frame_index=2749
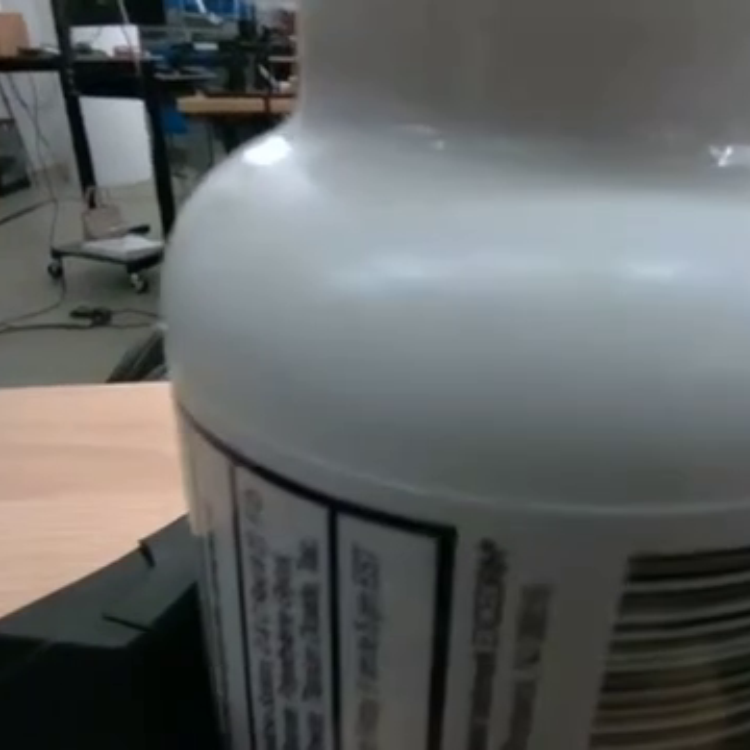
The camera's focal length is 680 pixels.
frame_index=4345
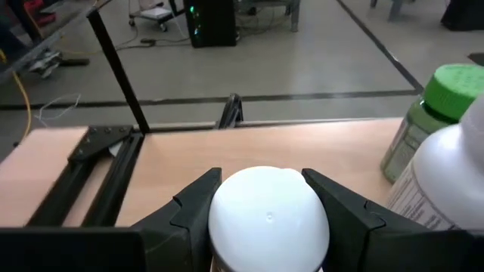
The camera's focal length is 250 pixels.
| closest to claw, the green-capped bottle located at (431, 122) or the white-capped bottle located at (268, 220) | The white-capped bottle. |
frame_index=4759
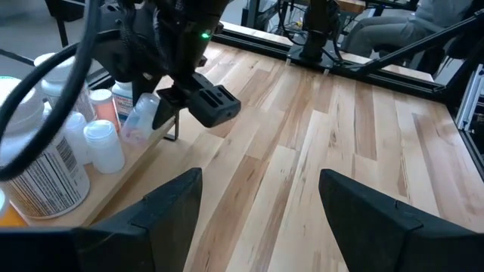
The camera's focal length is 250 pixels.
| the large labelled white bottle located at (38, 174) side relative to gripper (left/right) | Left. |
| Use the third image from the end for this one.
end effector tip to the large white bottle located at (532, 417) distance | 2.7 in. |
